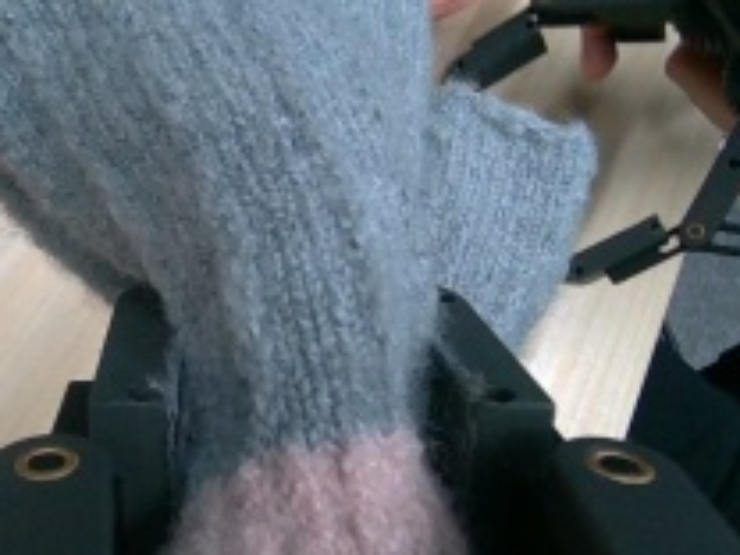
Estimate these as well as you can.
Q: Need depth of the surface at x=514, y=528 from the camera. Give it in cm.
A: 8.4 centimetres
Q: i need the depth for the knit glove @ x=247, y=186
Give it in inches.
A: 3.4 inches
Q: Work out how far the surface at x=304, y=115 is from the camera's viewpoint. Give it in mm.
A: 91 millimetres
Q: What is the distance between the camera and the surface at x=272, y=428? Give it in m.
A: 0.081 metres
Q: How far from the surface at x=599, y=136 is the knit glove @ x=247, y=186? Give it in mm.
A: 310 millimetres
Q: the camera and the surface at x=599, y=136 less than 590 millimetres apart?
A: Yes
